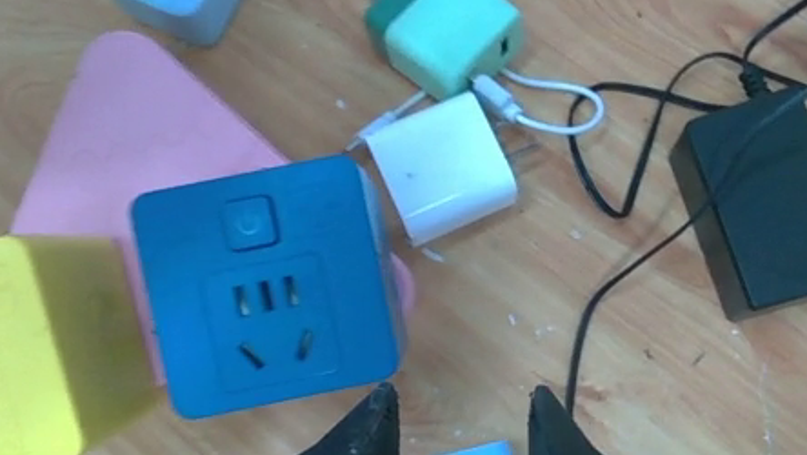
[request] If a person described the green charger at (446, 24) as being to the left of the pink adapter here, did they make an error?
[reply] Yes.
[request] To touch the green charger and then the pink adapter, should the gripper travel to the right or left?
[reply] Left.
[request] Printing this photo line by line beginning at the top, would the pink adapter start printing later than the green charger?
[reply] Yes.
